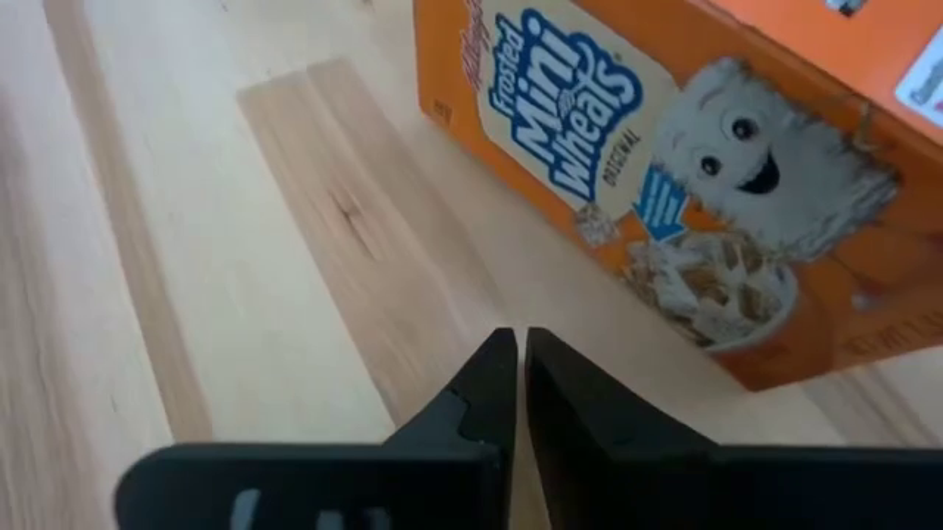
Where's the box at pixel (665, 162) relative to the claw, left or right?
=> Going by the photo, right.
